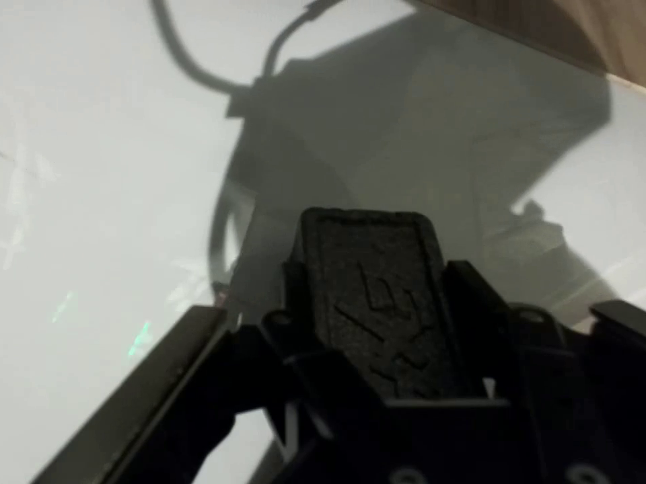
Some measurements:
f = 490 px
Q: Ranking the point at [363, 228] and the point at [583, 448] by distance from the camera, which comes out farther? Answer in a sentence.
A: Comparing how far the point at [363, 228] and the point at [583, 448] are from the camera, the farther is the point at [363, 228].
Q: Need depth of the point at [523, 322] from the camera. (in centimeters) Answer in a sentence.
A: The distance from the camera to the point at [523, 322] is 12.7 cm.
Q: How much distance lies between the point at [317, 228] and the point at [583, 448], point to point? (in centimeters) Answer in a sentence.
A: Taking depth into account, the point at [317, 228] and the point at [583, 448] are 10.9 cm apart.
